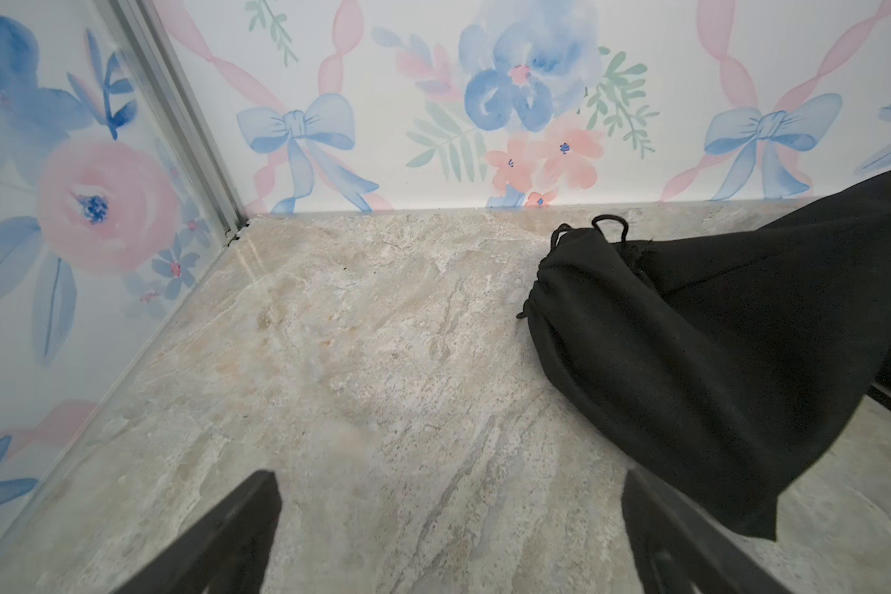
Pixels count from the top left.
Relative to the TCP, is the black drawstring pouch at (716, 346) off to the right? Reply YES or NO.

YES

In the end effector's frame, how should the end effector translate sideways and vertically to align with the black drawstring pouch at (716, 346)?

15.0cm to the right, 3.5cm down

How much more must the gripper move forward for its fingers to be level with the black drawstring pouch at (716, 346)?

10.2cm

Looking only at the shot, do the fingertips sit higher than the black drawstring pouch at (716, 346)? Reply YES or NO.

NO

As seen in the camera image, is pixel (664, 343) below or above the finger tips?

above

